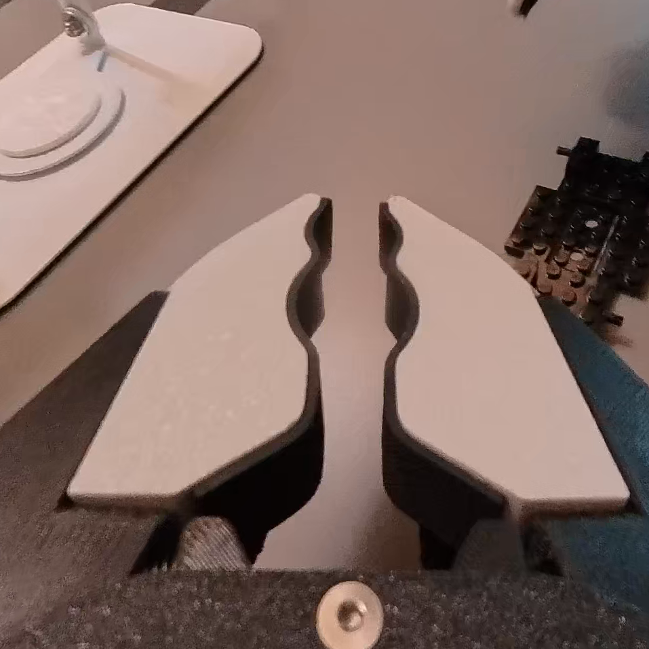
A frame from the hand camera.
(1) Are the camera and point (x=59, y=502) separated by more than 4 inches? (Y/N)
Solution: N
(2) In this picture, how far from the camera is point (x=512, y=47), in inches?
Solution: 9.9 inches
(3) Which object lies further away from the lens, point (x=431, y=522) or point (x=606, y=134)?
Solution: Point (x=606, y=134)
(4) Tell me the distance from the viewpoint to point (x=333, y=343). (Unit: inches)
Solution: 7.9 inches
